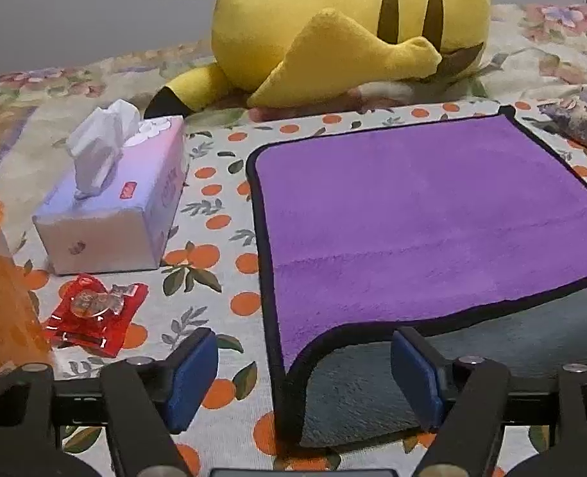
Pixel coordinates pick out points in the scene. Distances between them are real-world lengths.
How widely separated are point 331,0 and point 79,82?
0.482m

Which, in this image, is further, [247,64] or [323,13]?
[247,64]

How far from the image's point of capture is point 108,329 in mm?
283

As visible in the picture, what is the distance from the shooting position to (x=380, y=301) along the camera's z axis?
286mm

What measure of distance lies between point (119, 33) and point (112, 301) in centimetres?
148.2

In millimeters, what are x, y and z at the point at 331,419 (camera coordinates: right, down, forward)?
(17, 81, 201)

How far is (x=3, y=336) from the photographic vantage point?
0.204 metres

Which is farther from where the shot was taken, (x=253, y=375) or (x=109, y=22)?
(x=109, y=22)

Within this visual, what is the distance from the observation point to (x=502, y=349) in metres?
0.225

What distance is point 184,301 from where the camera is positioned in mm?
305

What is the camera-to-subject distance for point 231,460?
213 mm

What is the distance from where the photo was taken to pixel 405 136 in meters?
0.453

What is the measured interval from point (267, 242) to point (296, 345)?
101mm

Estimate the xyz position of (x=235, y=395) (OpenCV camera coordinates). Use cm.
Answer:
(-3.1, 8.4, 24.5)

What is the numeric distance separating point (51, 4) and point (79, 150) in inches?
58.85

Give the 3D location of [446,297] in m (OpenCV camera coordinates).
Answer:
(0.094, 0.036, 0.281)

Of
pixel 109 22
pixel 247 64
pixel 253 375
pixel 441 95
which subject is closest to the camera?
pixel 253 375

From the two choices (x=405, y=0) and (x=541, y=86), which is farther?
(x=541, y=86)

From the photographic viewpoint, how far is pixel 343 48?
482mm

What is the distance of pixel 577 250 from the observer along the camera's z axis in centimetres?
30.0

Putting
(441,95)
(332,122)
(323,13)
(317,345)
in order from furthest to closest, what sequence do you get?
1. (441,95)
2. (332,122)
3. (323,13)
4. (317,345)

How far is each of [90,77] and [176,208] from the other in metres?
0.535

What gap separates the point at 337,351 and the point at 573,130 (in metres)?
0.385
